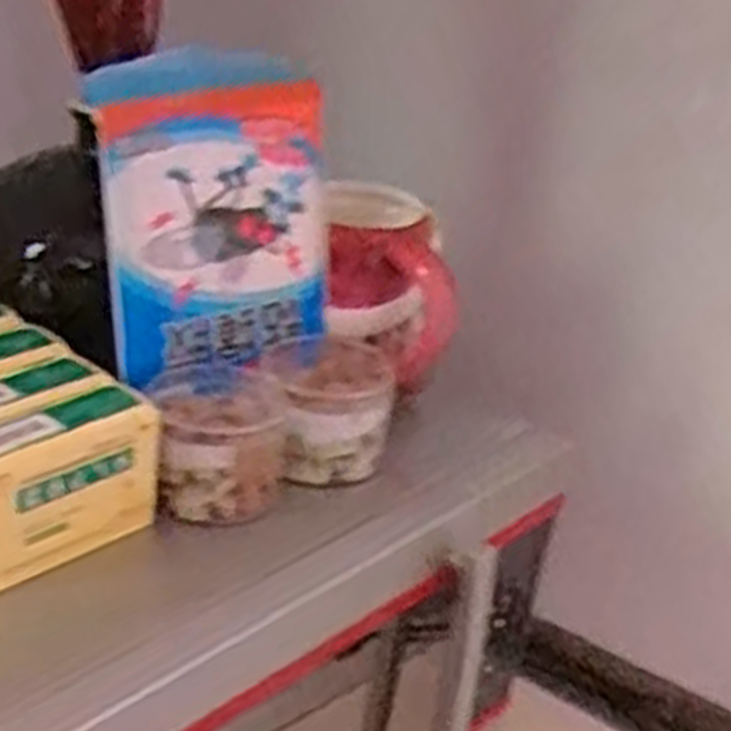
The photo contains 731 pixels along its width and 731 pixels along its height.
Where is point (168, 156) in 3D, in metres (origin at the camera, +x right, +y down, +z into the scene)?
(-0.105, -0.109, 0.642)

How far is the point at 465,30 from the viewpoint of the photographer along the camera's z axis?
3.157 ft

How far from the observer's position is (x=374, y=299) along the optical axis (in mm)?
759

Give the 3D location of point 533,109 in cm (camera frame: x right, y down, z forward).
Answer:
(13.3, -20.3, 101.2)

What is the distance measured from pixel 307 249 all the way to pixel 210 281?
2.92 inches

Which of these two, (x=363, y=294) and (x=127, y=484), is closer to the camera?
(x=127, y=484)

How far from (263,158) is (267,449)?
165 mm

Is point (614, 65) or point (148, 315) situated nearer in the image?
point (148, 315)

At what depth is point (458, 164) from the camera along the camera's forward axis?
102.5cm

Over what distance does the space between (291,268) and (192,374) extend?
90mm

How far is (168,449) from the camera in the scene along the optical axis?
0.60 metres

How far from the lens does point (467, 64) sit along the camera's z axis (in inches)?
38.63

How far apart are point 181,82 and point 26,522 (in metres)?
0.26

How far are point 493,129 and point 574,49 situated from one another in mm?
84

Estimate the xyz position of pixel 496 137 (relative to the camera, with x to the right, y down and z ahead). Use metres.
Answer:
(0.104, -0.182, 1.015)

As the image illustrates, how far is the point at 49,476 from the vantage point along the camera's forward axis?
0.55 m

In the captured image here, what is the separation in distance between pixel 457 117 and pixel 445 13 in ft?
0.28

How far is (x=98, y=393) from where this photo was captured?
591mm

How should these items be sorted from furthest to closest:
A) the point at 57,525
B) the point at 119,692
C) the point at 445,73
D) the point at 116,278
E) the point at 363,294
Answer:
the point at 445,73 → the point at 363,294 → the point at 116,278 → the point at 57,525 → the point at 119,692

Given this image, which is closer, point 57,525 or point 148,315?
point 57,525

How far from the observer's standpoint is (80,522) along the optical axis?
57.3 centimetres

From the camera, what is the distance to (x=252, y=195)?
2.218 ft

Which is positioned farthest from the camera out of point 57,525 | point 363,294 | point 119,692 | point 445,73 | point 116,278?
point 445,73
